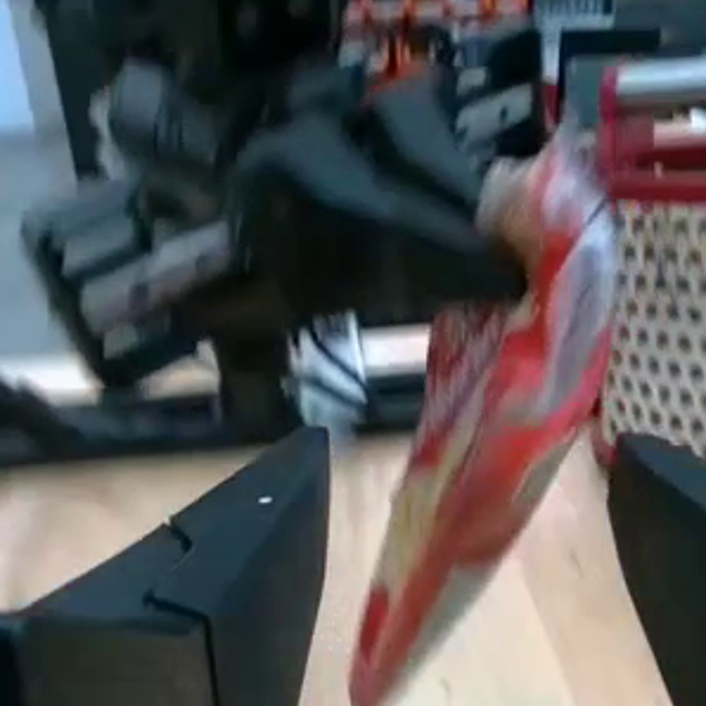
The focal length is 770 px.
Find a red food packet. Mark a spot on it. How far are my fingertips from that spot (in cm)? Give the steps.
Where the fingertips would meet: at (467, 459), depth ≈ 10.9 cm
Red food packet: at (517, 356), depth ≈ 14.7 cm
Ahead = object depth − fingertip depth = 14.7 − 10.9 = 3.8 cm
Right of the fingertips ≈ 1.3 cm
Down from the fingertips ≈ -1.3 cm
Distance = √(ahead² + right² + down²) = √(3.8² + 1.3² + (-1.3)²) = 4.2 cm
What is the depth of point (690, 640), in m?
0.083
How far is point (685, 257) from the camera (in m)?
0.416
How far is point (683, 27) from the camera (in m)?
2.740
